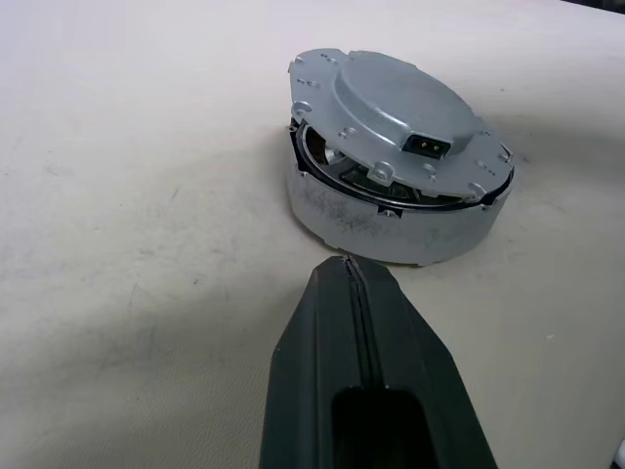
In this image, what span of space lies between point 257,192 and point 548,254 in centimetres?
11.8

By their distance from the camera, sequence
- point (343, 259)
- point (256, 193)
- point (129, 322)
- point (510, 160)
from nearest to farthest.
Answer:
point (343, 259)
point (129, 322)
point (510, 160)
point (256, 193)

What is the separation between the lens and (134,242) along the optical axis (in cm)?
13.4

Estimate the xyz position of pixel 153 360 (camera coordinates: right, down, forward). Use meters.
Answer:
(-0.043, 0.034, 0.103)

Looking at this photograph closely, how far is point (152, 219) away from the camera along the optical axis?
0.471ft

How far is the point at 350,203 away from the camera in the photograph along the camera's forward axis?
118mm

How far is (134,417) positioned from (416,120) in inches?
4.44

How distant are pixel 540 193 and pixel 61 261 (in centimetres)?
20.0

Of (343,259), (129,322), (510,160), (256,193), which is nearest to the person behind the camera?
(343,259)

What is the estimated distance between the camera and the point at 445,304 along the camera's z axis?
0.414 ft

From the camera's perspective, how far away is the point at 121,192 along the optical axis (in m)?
0.153

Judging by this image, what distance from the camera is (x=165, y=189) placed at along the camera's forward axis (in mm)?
157

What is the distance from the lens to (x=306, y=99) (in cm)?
12.8

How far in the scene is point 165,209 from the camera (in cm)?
14.8

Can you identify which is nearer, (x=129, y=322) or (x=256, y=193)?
(x=129, y=322)

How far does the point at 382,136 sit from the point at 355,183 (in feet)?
0.055

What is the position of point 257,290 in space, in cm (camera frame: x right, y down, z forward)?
(-1.8, 1.7, 12.3)

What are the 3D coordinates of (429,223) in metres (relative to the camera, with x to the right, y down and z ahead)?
(0.036, -0.004, 0.119)

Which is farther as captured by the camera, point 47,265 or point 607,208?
point 607,208

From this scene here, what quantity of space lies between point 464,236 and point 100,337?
0.384 ft

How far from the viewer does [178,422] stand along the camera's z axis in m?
0.092

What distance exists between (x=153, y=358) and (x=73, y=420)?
2.2 cm
